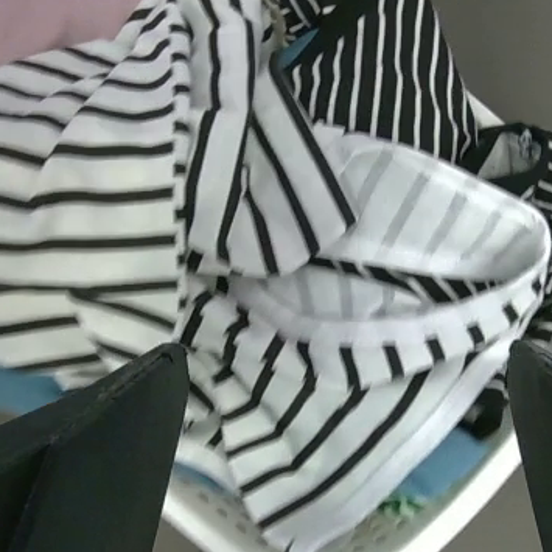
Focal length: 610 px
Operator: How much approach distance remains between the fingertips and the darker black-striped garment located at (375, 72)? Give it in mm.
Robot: Only counting the approach direction, the darker black-striped garment located at (375, 72) is forward of the fingertip plane by 154 mm.
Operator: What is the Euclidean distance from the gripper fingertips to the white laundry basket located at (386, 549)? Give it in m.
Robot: The distance separating the white laundry basket located at (386, 549) from the fingertips is 0.165 m.
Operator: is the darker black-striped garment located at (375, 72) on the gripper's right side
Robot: yes
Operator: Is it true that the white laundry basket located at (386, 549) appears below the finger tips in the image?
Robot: Yes.
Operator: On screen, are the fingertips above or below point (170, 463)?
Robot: In the 2D image, the fingertips are above point (170, 463).
